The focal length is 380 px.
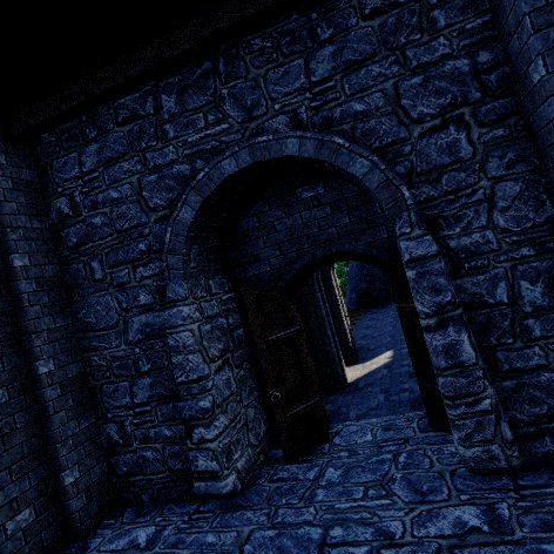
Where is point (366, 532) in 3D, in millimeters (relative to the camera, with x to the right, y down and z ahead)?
(897, 2521, 3887)

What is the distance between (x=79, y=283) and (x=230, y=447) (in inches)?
129

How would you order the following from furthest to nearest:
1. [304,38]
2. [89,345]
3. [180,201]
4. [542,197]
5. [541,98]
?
1. [89,345]
2. [180,201]
3. [304,38]
4. [542,197]
5. [541,98]

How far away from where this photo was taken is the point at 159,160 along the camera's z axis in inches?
202

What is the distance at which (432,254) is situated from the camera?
154 inches

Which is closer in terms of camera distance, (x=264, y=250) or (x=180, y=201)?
(x=180, y=201)

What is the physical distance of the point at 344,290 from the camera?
31.8 metres

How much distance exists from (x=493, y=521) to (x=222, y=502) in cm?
324

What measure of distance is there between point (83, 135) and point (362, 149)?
410 centimetres

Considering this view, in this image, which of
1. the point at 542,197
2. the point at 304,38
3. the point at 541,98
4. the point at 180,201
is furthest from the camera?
the point at 180,201

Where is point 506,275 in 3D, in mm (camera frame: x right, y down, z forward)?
(2430, -33, 3927)

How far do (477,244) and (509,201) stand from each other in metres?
0.55

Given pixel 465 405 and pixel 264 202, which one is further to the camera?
pixel 264 202

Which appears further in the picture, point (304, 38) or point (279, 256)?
point (279, 256)

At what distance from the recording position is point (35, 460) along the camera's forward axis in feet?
16.8

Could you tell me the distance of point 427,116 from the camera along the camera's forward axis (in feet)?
13.2

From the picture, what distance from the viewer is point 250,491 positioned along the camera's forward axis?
5.26m

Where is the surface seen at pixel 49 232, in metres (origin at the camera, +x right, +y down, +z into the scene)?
(-3.48, -0.70, 5.80)

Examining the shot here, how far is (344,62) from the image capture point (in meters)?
4.25

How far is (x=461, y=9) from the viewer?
382 cm

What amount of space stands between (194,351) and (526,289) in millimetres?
3943

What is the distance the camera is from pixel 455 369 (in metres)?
3.95

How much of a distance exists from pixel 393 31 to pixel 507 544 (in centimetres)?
513
